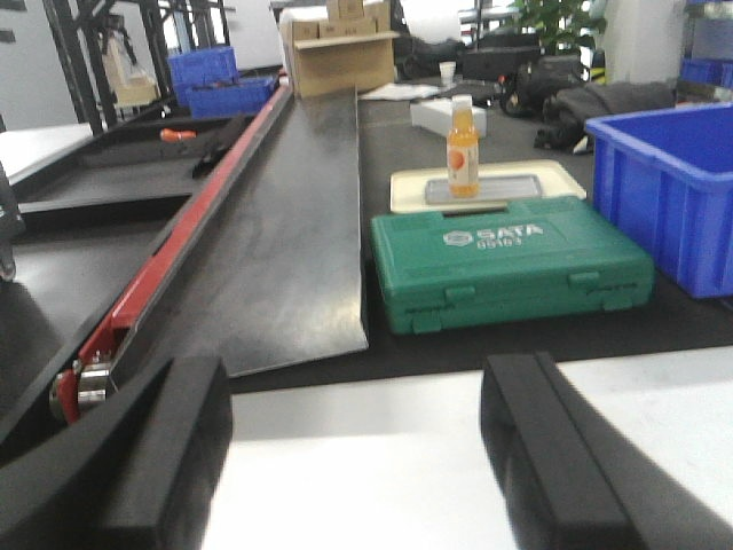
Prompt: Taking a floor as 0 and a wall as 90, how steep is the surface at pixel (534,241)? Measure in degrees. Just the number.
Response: 3

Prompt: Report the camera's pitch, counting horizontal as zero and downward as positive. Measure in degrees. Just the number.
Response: 30

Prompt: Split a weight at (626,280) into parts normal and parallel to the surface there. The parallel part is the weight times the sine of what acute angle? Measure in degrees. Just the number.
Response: 82

